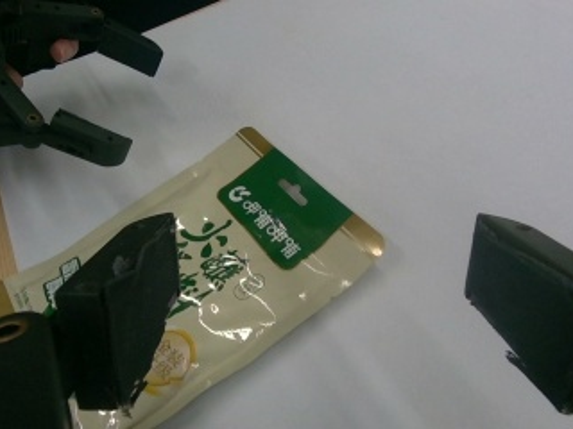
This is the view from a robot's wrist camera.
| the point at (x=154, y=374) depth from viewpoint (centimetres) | 17.5 |
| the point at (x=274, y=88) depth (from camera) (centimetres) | 29.5 |
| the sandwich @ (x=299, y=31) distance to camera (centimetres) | no sandwich visible |
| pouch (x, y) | (x=269, y=224) |
